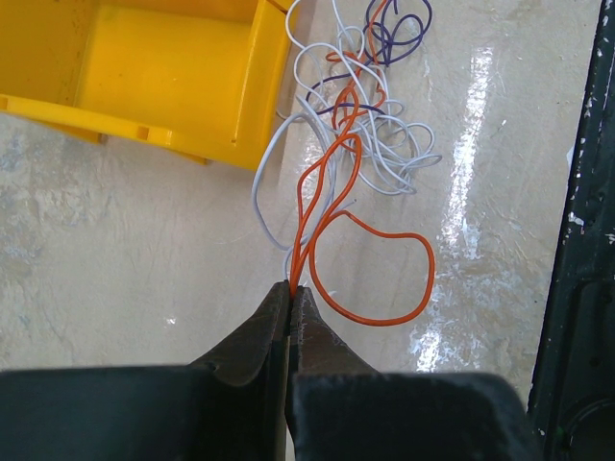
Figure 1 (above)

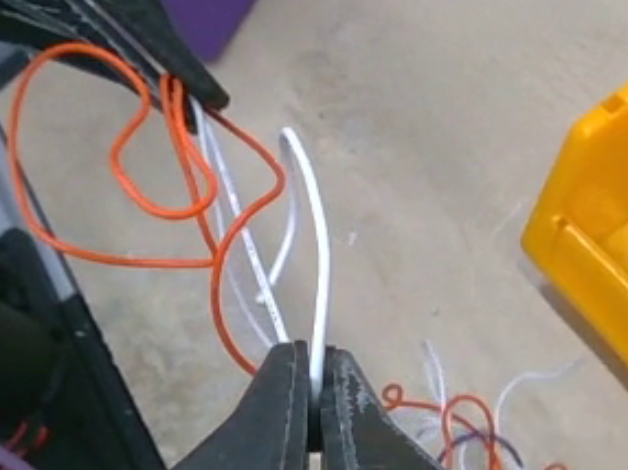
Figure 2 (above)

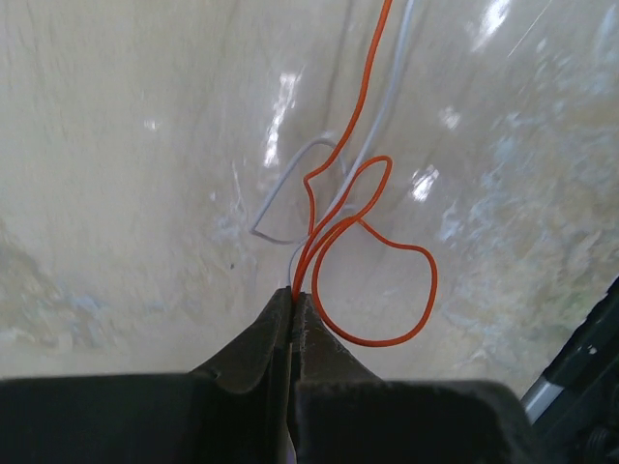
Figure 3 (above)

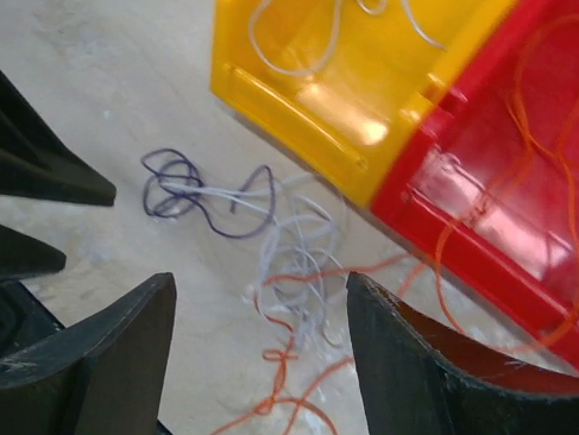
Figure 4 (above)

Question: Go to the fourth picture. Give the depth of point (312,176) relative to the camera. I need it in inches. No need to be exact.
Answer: about 12 inches

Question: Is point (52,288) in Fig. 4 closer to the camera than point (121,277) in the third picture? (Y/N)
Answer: N

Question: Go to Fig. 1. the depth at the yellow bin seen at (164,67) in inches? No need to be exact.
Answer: about 11 inches

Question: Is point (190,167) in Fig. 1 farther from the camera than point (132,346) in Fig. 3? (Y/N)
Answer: Y

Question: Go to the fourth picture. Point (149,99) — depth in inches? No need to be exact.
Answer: about 13 inches

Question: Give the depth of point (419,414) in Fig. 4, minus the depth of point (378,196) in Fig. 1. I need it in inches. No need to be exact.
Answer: -7 inches

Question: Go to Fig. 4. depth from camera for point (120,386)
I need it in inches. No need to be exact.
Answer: about 4 inches

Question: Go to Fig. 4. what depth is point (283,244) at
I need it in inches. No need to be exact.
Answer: about 12 inches

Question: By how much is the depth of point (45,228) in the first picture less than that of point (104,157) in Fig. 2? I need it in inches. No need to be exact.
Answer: 10 inches

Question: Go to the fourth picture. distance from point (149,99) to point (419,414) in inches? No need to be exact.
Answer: about 12 inches

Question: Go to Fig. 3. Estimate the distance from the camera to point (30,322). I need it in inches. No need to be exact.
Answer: about 9 inches

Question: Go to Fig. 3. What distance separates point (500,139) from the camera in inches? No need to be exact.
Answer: about 6 inches

